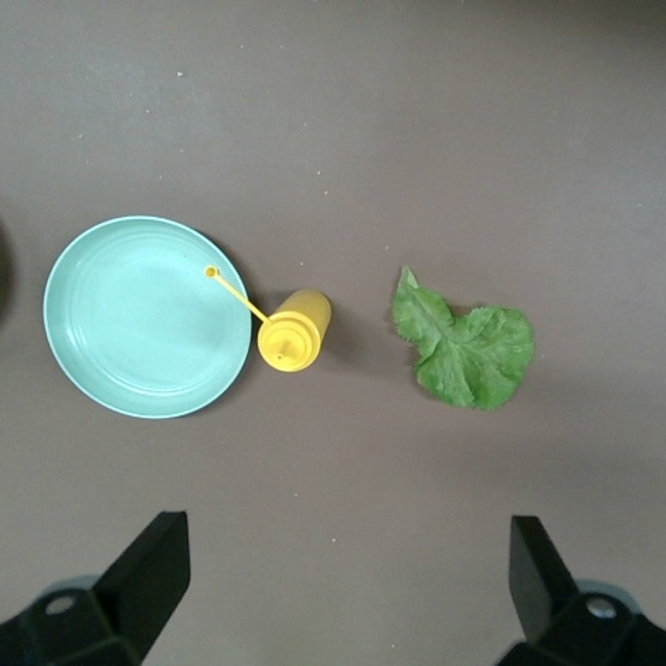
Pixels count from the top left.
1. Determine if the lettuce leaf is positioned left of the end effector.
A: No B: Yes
A
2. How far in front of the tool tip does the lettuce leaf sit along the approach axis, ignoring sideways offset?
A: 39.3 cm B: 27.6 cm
A
